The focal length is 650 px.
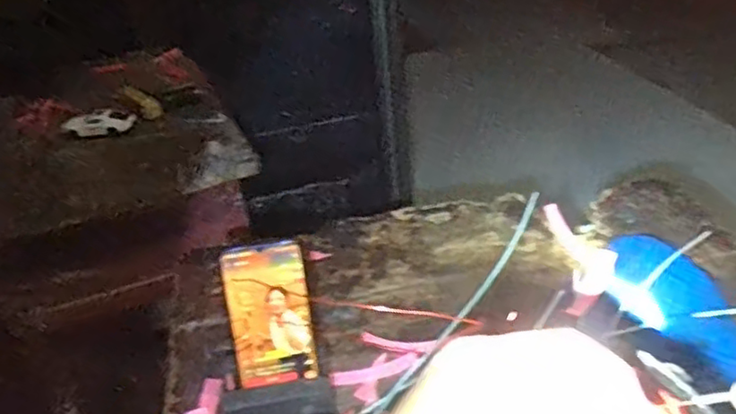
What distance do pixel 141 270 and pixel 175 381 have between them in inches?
12.33

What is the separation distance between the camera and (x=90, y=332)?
0.990 m

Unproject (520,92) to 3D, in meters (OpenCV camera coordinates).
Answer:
(0.527, -0.394, 2.260)

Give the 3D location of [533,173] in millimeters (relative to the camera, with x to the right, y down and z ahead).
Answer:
(565, -115, 2238)

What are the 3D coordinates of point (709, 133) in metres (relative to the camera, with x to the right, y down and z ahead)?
(1.052, -0.225, 2.014)

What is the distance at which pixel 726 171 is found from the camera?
77.14 inches

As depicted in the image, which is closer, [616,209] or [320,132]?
[616,209]

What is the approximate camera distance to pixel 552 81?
2250 millimetres

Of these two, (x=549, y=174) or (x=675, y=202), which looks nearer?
(x=675, y=202)

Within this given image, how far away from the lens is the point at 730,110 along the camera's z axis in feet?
7.226

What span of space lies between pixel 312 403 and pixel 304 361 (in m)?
0.040

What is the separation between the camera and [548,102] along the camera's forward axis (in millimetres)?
2251

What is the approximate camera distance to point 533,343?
30.4cm

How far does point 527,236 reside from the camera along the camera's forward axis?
2.909ft

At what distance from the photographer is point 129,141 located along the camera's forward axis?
3.321 ft

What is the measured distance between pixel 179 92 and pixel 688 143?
1.631 meters

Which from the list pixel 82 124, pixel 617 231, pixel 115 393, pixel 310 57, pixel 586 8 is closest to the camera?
pixel 617 231

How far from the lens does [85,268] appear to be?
3.068 feet

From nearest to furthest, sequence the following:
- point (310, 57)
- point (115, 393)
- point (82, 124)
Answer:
point (82, 124)
point (115, 393)
point (310, 57)

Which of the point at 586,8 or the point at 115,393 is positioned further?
the point at 586,8

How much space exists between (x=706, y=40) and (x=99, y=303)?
6.754ft

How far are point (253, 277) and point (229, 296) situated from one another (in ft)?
0.094

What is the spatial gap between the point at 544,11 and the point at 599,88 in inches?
12.63
